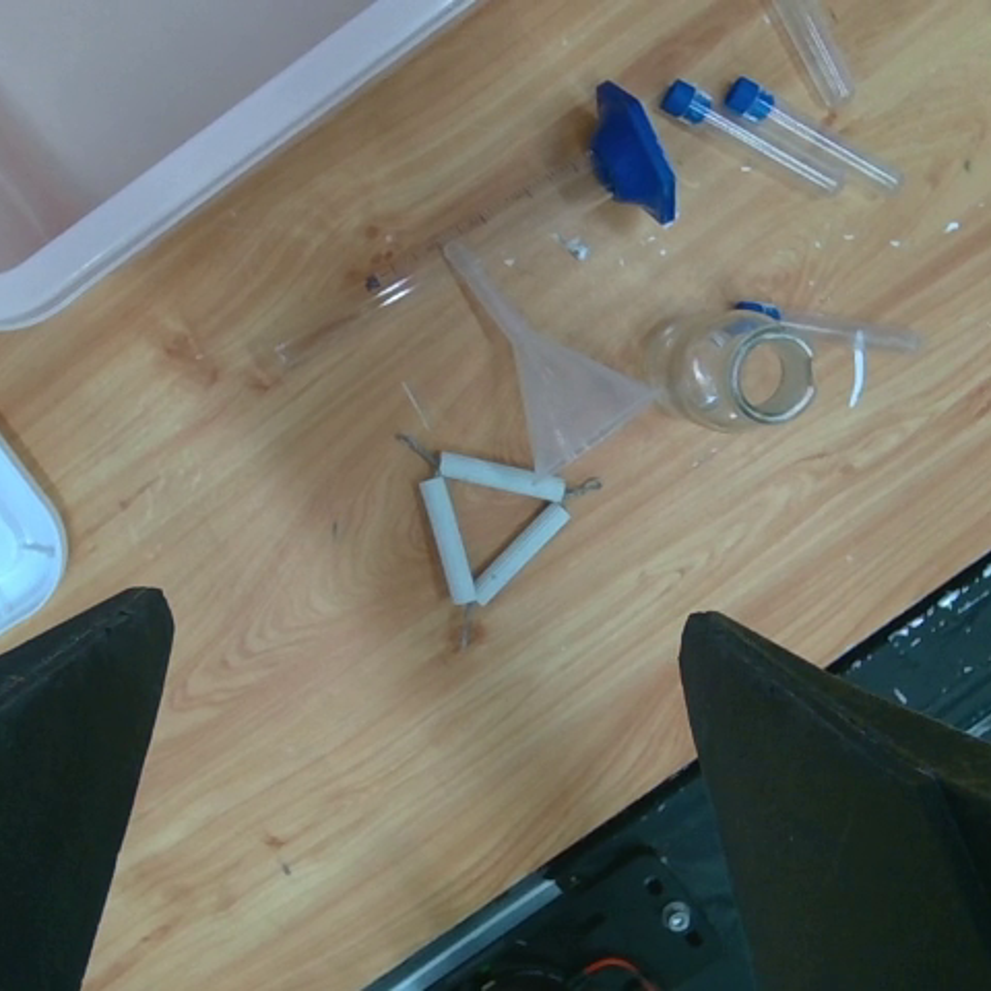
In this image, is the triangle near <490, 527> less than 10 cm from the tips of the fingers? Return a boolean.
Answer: false
